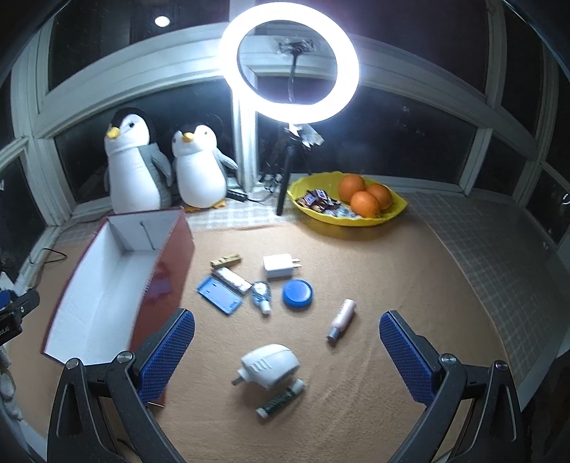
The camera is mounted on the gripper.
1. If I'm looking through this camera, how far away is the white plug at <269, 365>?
Roughly 22.6 cm.
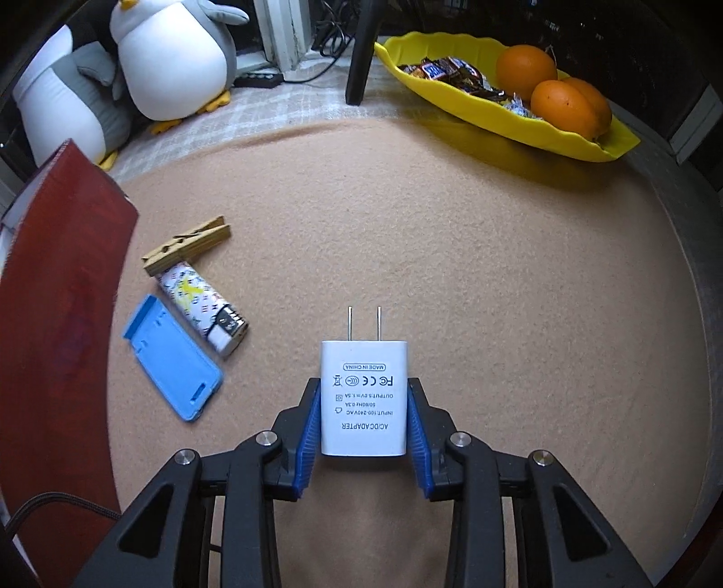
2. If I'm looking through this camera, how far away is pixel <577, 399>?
Roughly 12.7 cm.
